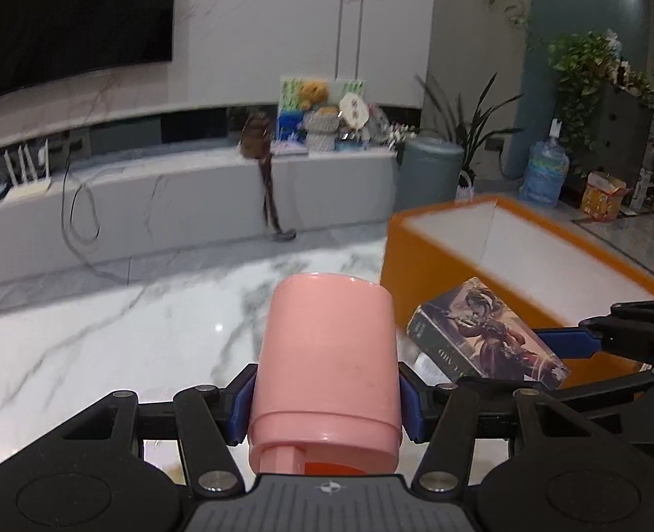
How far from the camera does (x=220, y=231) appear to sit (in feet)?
4.584

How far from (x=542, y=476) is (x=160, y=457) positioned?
0.249 meters

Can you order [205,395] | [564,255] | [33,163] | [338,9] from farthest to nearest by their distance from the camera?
[338,9] → [33,163] → [564,255] → [205,395]

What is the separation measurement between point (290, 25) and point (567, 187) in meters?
2.125

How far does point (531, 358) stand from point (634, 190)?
3478 mm

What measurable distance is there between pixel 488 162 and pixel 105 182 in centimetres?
205.6

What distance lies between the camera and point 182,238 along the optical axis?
1.345m

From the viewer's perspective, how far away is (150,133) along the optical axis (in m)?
1.354

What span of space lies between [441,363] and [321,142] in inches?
56.04

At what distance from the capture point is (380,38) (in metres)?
1.494

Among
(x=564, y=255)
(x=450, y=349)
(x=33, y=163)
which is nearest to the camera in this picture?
(x=450, y=349)

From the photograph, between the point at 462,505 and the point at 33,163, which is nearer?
the point at 462,505

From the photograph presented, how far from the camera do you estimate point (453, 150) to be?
1353 millimetres

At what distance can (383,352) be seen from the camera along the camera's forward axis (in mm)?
125

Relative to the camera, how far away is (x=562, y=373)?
16.4 cm

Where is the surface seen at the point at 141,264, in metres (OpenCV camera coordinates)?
(-0.684, -0.009, 1.267)

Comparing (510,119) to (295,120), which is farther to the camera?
(510,119)

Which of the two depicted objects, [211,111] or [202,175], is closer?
[202,175]

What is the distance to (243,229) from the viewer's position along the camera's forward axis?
1.430m

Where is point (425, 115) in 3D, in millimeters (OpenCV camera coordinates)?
(501, -776, 1782)

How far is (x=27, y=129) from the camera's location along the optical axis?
109.2cm

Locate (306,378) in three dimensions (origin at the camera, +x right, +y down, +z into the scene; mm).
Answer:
(-6, 35, 112)

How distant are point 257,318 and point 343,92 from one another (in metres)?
1.407
